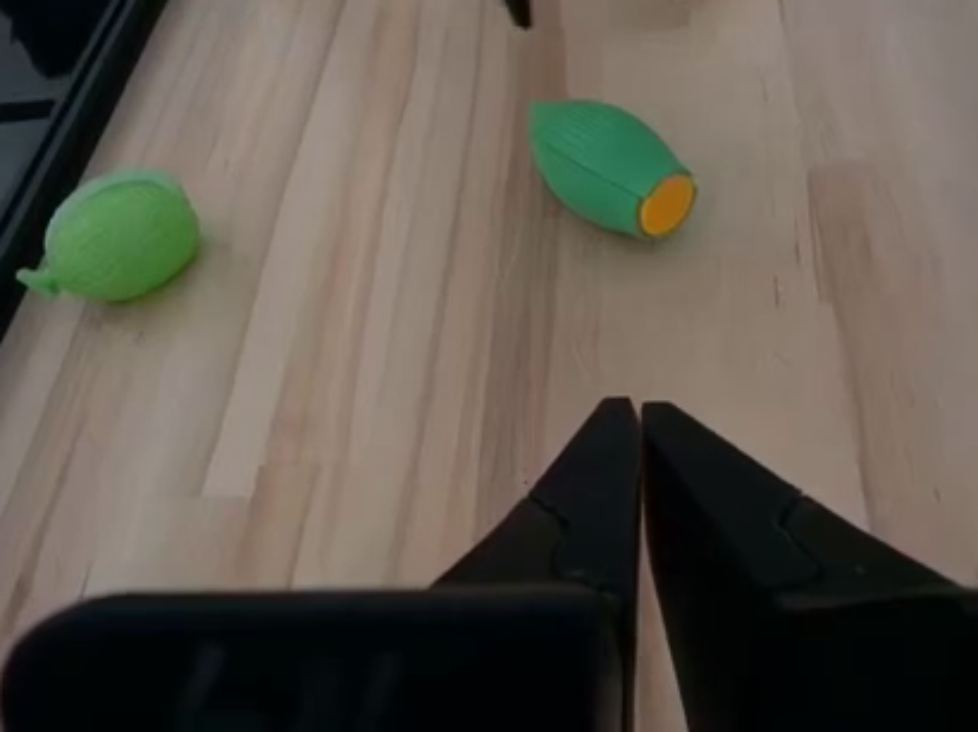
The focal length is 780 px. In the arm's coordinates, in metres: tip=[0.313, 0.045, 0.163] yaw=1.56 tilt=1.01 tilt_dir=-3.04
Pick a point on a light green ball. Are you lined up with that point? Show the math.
Light green ball: pixel (122, 230)
Where the gripper would land if lowered vertically: (700, 691)
Offset right in the image ≈ -0.238 m
Offset up in the image ≈ 0.190 m
Image right, in the arm's axes = (cos(yaw), sin(yaw)) = (cos(1.56), sin(1.56)) = (0.011, 1.000)
Image up, in the arm's axes = (-sin(yaw), cos(yaw)) = (-1.000, 0.011)
Move = offset right × image right + offset up × image up = -0.238 × (0.011, 1.000) + 0.190 × (-1.000, 0.011) = (-0.193, -0.236) m
New position = tip + move = (0.313, 0.045) + (-0.193, -0.236) = (0.120, -0.191) m
Distance to move = √((-0.193)² + (-0.236)²) = 0.305 m
Lined up (within 0.02 m)? 0.305 ≥ 0.02, so no
